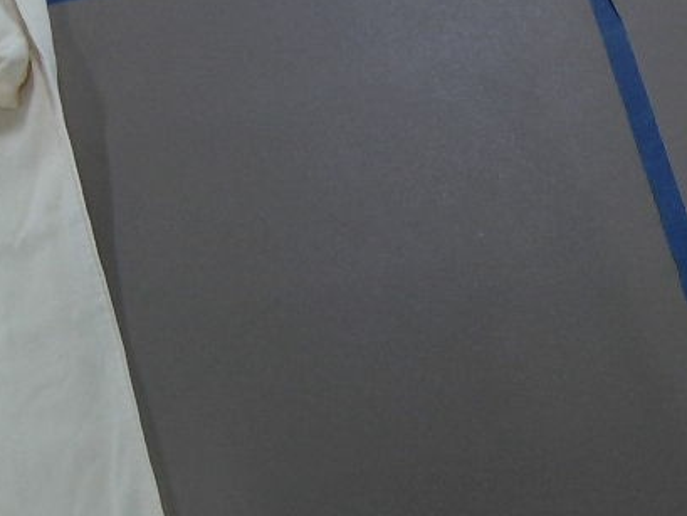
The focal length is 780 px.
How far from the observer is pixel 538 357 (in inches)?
10.69

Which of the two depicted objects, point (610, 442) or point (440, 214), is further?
point (440, 214)

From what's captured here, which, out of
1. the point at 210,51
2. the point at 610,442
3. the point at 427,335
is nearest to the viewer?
the point at 610,442

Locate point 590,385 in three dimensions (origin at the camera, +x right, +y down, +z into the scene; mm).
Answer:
(86, 44, 266)

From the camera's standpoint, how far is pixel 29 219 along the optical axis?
31.4 cm

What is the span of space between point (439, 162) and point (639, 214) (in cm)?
7.7

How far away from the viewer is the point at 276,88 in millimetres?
322

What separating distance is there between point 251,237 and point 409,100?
0.084 meters

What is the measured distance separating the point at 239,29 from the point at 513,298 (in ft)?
0.535

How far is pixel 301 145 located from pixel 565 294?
0.118 metres

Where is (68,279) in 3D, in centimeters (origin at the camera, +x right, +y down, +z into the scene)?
(-10.6, 0.9, 30.3)

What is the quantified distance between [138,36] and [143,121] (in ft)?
0.139

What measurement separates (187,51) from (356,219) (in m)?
0.108

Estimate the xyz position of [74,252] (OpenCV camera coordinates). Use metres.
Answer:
(-0.105, -0.002, 0.307)

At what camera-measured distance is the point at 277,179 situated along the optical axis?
1.011 ft

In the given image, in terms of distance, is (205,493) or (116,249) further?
(116,249)

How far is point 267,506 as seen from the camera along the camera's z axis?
0.265m

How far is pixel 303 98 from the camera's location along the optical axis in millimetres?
319

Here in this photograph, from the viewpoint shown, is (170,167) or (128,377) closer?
(128,377)

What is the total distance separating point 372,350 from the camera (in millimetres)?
280

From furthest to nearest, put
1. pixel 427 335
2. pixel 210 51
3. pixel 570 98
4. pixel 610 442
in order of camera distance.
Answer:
1. pixel 210 51
2. pixel 570 98
3. pixel 427 335
4. pixel 610 442

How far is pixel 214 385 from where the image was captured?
0.927 ft

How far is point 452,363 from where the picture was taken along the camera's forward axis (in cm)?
27.5
